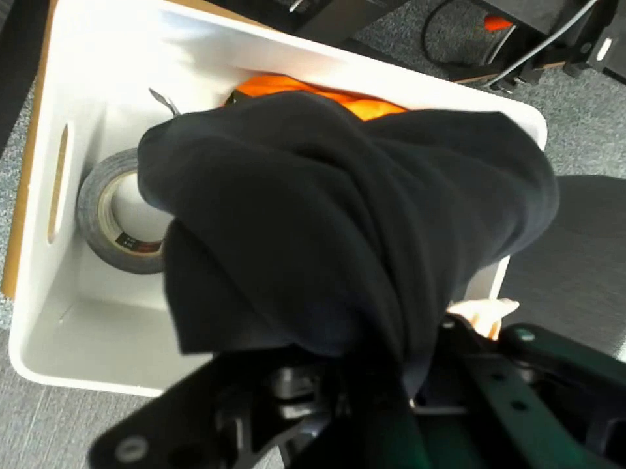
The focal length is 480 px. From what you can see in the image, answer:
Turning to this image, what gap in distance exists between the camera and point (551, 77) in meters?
1.284

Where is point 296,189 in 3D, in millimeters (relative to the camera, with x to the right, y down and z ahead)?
(-4, -10, 108)

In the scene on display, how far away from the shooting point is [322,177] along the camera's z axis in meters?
0.113

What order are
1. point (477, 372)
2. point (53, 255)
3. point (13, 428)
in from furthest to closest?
point (13, 428), point (53, 255), point (477, 372)

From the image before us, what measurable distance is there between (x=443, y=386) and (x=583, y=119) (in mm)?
1447

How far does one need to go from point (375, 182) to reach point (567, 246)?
0.589 meters

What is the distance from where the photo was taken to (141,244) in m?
0.467

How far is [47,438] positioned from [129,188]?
1082 millimetres

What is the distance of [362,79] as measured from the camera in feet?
1.253

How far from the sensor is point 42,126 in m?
0.303

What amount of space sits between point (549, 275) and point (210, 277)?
59.9 centimetres

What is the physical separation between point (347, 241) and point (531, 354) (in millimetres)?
54

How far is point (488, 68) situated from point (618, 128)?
42.04 inches

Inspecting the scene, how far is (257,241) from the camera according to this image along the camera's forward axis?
10.7 cm

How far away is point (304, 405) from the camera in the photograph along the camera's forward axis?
0.119 metres

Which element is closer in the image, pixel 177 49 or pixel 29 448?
pixel 177 49

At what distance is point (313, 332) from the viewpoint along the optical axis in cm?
10.2

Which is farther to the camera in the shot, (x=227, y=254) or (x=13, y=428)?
(x=13, y=428)

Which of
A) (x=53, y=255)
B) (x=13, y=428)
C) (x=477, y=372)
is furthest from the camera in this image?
(x=13, y=428)

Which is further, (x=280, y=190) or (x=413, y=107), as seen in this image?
(x=413, y=107)

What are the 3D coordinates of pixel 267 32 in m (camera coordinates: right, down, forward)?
(-0.031, -0.137, 0.323)

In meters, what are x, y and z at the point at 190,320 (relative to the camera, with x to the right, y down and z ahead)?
(-0.028, 0.020, 0.108)

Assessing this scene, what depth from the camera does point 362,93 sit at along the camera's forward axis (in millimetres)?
421
